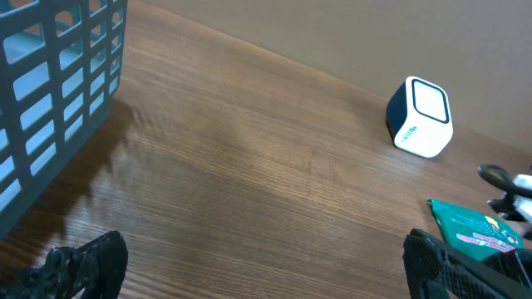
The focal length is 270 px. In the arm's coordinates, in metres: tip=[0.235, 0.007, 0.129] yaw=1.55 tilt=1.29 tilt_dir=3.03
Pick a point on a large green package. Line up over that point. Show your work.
Large green package: at (477, 233)
Where the gripper would land: below the picture
Gap right in the picture ~ 0.332 m
Gap up in the picture ~ 0.136 m
Picture right, in the arm's axes = (cos(yaw), sin(yaw)) = (cos(1.55), sin(1.55)) = (0.021, 1.000)
Picture up, in the arm's axes = (-sin(yaw), cos(yaw)) = (-1.000, 0.021)
Move = gap right * picture right + gap up * picture up = 0.332 * (0.021, 1.000) + 0.136 * (-1.000, 0.021) = (-0.129, 0.335) m
Target = tip + move = (0.235, 0.007) + (-0.129, 0.335) = (0.106, 0.342) m
Length of the move = sqrt((-0.129)**2 + 0.335**2) = 0.359 m
Lined up already (within 0.02 m)? 0.359 >= 0.02, so no
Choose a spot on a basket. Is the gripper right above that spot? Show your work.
Basket: at (61, 36)
Where the gripper would land: below the picture
Gap right in the picture ~ -0.125 m
Gap up in the picture ~ 0.113 m
Picture right, in the arm's axes = (cos(yaw), sin(yaw)) = (cos(1.55), sin(1.55)) = (0.021, 1.000)
Picture up, in the arm's axes = (-sin(yaw), cos(yaw)) = (-1.000, 0.021)
Move = gap right * picture right + gap up * picture up = -0.125 * (0.021, 1.000) + 0.113 * (-1.000, 0.021) = (-0.116, -0.123) m
Target = tip + move = (0.235, 0.007) + (-0.116, -0.123) = (0.119, -0.116) m
Length of the move = sqrt((-0.116)**2 + (-0.123)**2) = 0.169 m
Lined up (within 0.02 m)? 0.169 >= 0.02, so no
